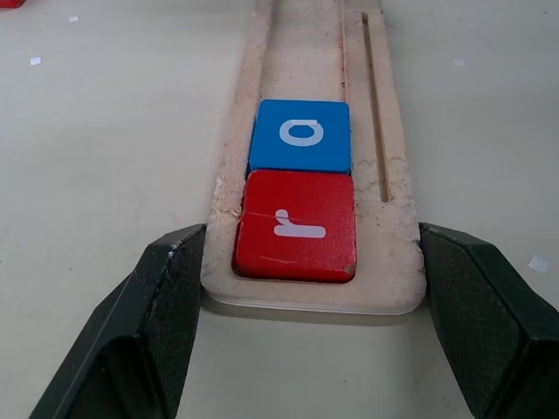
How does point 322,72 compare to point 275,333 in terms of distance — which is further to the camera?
point 322,72

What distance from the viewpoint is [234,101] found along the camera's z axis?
129 millimetres

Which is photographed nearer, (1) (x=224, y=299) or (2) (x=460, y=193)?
(1) (x=224, y=299)

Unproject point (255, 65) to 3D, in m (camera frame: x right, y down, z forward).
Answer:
(-0.010, -0.060, 0.139)

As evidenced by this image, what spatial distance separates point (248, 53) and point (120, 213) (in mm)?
85

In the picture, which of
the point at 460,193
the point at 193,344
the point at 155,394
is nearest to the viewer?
the point at 155,394

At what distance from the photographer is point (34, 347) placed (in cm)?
8.5

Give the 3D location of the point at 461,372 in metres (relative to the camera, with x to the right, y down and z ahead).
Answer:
(0.042, 0.037, 0.078)

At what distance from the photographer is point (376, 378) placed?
0.272ft

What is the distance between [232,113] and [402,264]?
0.078 metres

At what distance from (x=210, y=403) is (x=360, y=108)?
0.105 meters

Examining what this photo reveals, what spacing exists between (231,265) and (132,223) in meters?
0.036

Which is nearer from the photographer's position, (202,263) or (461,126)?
(202,263)

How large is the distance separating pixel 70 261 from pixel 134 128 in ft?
0.177

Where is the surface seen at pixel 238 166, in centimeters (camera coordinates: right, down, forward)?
(-1.3, -1.5, 11.1)

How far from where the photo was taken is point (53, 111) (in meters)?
0.131

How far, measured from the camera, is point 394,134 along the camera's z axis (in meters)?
0.118

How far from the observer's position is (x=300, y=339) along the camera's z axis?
3.46 inches

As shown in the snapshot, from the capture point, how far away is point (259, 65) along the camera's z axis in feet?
0.455

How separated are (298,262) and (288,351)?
0.074ft

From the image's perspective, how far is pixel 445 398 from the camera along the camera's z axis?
8.0cm

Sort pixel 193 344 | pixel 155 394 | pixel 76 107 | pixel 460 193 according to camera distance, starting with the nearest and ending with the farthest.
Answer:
pixel 155 394 → pixel 193 344 → pixel 460 193 → pixel 76 107

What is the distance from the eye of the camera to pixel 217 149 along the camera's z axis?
0.400ft
